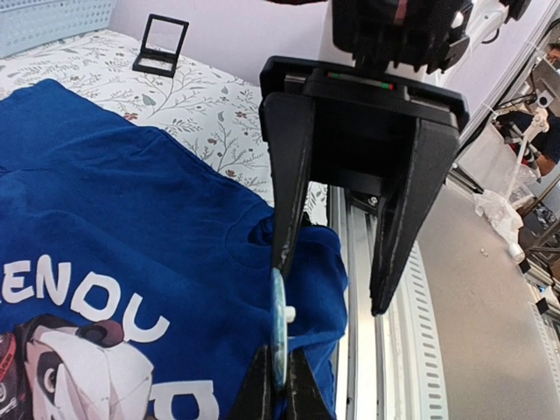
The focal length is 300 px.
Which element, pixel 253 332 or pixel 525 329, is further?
pixel 525 329

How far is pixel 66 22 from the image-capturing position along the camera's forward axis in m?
0.36

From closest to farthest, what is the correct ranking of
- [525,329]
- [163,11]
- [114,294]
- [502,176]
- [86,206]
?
[114,294], [86,206], [525,329], [163,11], [502,176]

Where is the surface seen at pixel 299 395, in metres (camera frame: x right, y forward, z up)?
(0.005, 0.063, -0.047)

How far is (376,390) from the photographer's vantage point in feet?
0.65

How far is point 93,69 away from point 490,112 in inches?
29.71

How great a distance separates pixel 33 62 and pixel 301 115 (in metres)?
0.46

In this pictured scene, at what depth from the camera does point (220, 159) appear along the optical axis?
32.3 cm

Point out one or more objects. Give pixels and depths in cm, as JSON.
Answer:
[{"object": "royal-blue panda-print T-shirt", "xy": [131, 210], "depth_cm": 20.3}]

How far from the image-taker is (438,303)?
0.991 ft

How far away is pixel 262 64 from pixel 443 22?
0.54m

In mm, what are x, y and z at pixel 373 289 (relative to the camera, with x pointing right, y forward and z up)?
(39, 114, -34)

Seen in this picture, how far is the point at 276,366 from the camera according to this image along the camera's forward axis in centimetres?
7.5

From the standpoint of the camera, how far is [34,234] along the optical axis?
14.4 cm

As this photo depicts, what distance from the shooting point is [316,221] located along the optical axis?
31.4 cm

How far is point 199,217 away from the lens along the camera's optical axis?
0.23 m

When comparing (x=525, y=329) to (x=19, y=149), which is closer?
(x=19, y=149)

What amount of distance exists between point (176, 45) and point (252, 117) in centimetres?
21.1
